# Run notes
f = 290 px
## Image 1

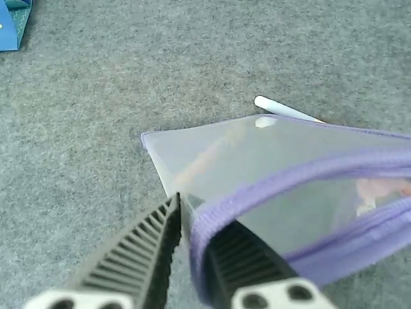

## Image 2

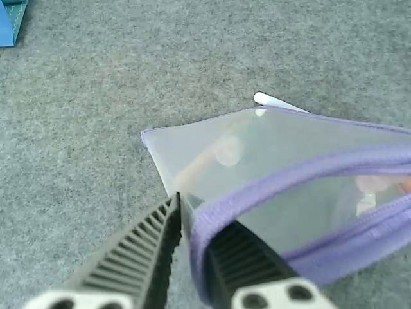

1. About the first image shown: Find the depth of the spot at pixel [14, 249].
0.286 metres
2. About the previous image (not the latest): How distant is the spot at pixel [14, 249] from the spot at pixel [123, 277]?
0.270 metres
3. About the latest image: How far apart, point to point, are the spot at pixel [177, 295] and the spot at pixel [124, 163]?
0.137 metres
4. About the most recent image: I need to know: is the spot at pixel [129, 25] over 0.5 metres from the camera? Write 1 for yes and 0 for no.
0
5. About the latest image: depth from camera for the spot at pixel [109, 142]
0.310 metres
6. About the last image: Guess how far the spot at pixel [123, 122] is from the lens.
0.316 metres
